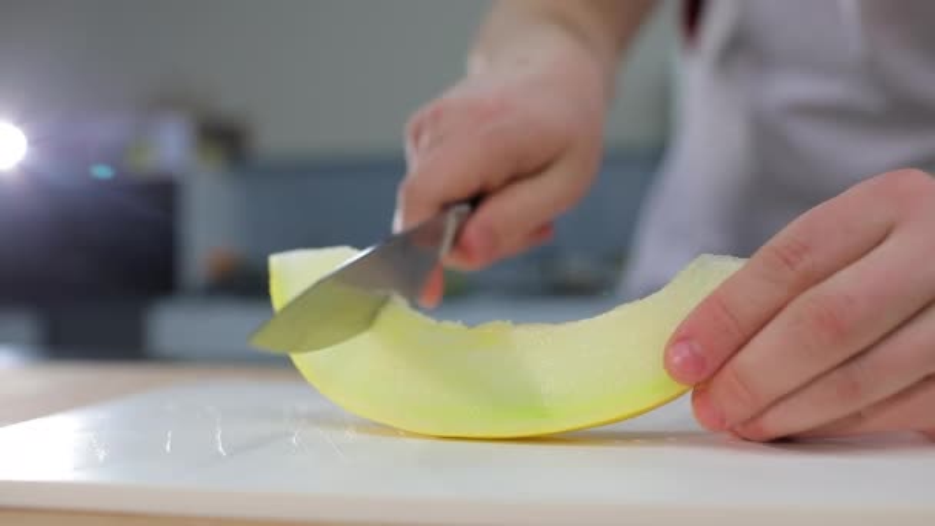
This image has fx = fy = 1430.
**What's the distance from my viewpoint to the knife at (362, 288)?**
53.7 cm

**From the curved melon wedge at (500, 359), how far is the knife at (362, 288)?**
5.8 cm

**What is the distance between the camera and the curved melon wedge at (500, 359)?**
53.5 cm

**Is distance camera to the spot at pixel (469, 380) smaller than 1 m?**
Yes

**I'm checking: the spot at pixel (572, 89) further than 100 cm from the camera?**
No

